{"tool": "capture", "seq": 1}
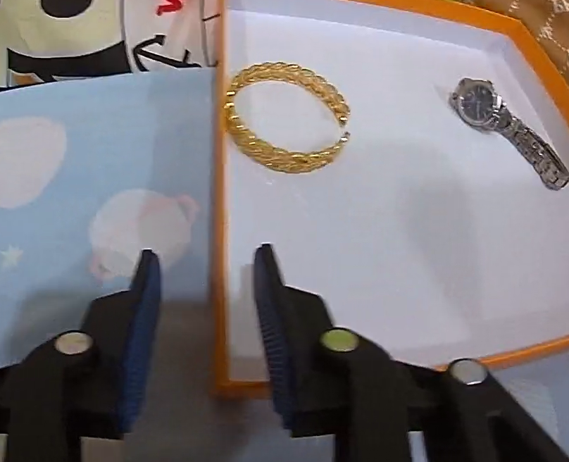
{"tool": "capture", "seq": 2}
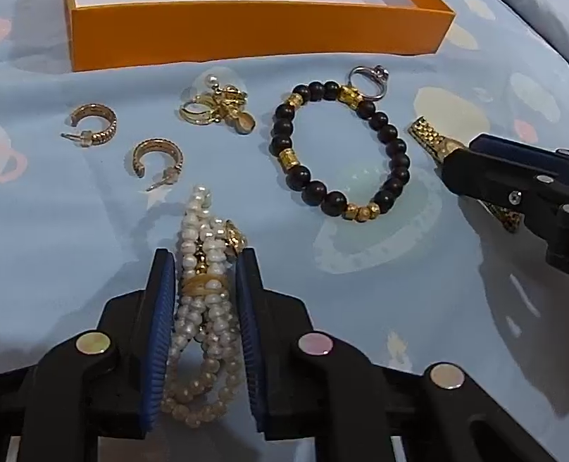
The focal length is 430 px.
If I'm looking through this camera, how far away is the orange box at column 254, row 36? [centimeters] ~17.2 centimeters
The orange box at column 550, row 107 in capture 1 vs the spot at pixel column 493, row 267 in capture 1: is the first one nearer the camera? No
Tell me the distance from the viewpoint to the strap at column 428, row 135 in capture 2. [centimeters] ~19.3 centimeters
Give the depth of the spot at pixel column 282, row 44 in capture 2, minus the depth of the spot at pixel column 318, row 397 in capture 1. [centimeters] 10.5 centimeters
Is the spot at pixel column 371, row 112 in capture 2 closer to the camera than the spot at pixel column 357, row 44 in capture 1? Yes
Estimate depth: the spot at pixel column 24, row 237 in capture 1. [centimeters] ~12.9 centimeters
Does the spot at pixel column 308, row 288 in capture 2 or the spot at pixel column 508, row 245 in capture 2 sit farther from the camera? The spot at pixel column 508, row 245 in capture 2
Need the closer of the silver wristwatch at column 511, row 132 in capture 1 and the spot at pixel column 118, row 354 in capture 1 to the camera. The spot at pixel column 118, row 354 in capture 1
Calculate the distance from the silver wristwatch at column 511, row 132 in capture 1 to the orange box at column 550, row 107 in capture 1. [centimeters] ~4.0 centimeters
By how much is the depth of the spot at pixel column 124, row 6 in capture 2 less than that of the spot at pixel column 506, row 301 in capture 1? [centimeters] 3.0 centimeters
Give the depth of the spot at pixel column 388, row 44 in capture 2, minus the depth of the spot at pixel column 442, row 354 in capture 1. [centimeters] 6.7 centimeters
